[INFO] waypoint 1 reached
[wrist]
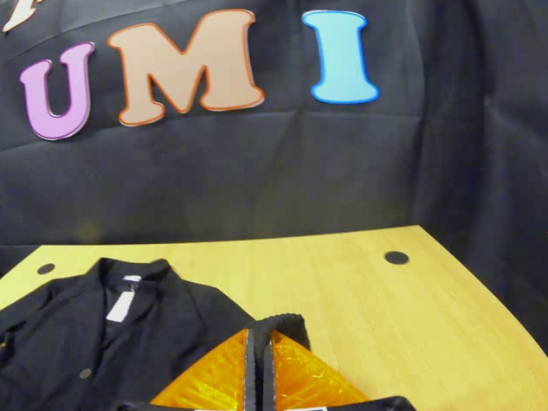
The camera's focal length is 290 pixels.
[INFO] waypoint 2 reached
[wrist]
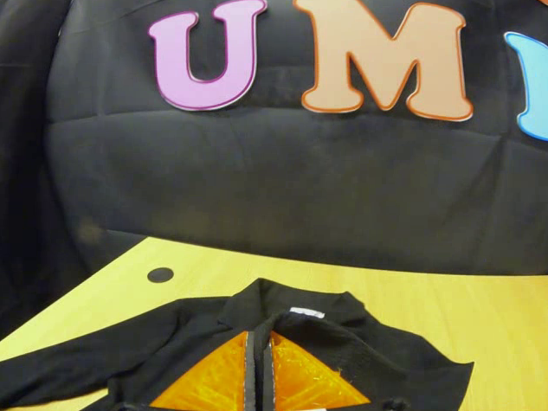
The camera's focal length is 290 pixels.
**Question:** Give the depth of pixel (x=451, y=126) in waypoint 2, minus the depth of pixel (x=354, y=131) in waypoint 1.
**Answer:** -0.185 m.

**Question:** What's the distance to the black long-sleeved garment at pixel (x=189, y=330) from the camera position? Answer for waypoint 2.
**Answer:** Around 0.357 m.

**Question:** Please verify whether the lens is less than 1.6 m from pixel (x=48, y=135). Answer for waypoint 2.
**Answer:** Yes.

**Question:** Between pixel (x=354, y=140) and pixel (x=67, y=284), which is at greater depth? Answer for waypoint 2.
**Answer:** Pixel (x=67, y=284).

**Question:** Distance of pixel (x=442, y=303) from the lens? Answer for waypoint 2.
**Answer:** Around 0.418 m.

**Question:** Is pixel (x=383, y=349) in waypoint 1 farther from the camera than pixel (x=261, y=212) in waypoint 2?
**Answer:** No.

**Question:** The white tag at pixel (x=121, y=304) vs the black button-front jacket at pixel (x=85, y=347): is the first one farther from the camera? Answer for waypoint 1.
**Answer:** Yes.

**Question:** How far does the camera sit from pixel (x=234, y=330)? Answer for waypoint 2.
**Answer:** Around 0.359 m.

